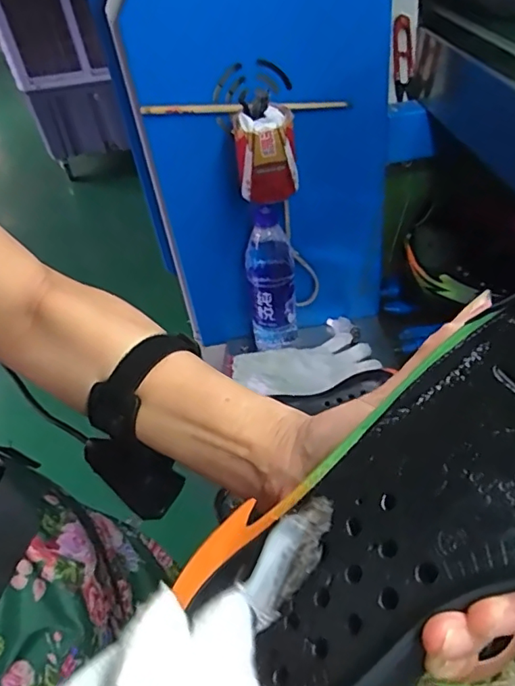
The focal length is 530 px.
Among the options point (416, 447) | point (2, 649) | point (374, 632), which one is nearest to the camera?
point (374, 632)

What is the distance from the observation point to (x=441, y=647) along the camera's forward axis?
0.542ft

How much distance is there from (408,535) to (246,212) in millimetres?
519

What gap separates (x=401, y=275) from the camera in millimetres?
870

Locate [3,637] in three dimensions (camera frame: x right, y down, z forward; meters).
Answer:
(-0.133, 0.154, 0.279)

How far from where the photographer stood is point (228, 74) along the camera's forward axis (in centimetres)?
60.2

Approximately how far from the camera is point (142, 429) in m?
0.312

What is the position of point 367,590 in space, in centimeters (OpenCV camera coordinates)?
(4.2, 9.5, 20.4)

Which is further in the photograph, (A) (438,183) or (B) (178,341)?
(A) (438,183)

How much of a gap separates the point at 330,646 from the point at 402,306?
0.729 meters

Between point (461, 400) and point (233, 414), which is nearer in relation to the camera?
point (461, 400)

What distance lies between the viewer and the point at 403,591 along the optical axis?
0.194 metres

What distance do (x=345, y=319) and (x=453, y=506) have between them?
0.615 meters

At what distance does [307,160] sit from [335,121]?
0.065m

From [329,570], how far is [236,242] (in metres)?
0.538

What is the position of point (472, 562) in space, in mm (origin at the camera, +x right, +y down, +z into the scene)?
(73, 75, 182)

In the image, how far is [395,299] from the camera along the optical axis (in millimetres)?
892

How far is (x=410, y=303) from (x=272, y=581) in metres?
0.725

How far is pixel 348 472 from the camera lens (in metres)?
0.227

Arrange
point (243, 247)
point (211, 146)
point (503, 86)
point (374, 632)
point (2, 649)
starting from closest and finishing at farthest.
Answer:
point (374, 632), point (2, 649), point (503, 86), point (211, 146), point (243, 247)

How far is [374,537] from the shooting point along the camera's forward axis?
0.694ft

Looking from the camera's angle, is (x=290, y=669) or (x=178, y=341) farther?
(x=178, y=341)

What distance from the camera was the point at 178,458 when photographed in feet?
1.003
